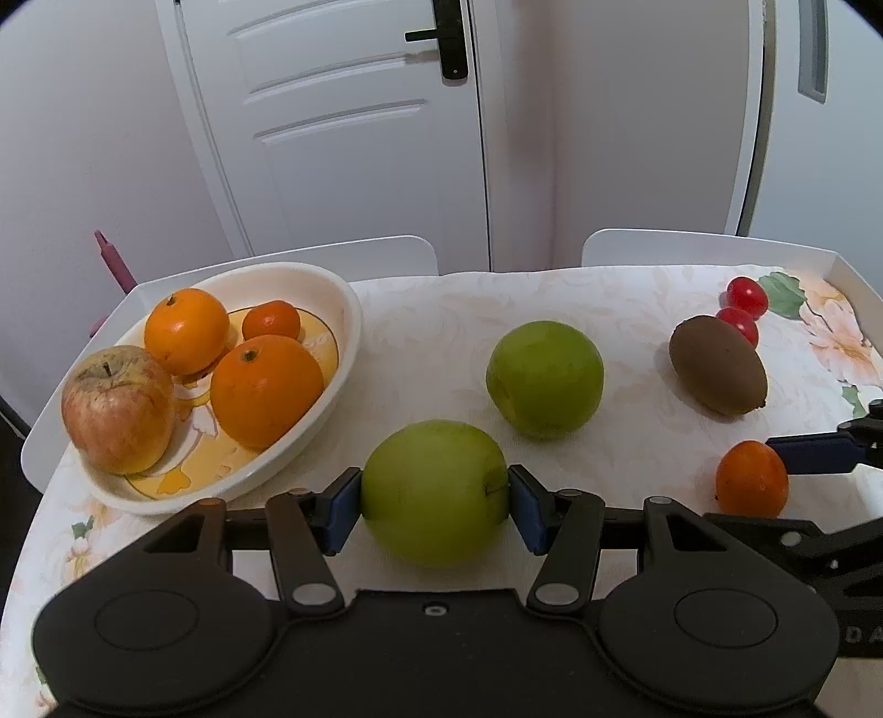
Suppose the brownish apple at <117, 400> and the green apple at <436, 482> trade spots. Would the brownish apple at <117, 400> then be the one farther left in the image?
no
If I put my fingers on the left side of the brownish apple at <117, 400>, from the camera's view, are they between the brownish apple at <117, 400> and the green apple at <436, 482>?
no
